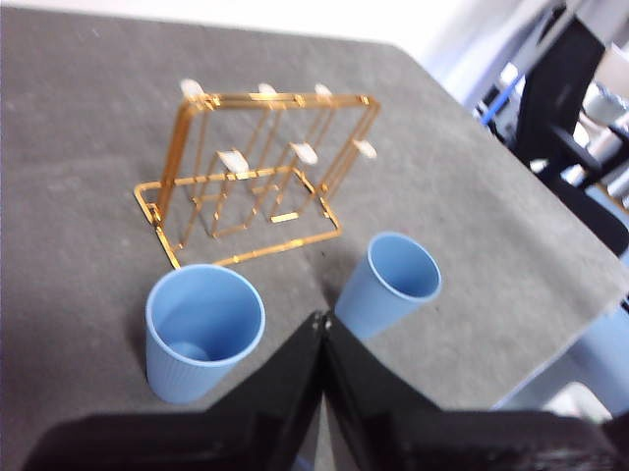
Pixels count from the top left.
lateral gap to the pale blue ribbed cup at (203, 309) ... Left by 10.0 centimetres.
the pale blue ribbed cup at (203, 309) distance along gripper axis ... 21.8 centimetres.
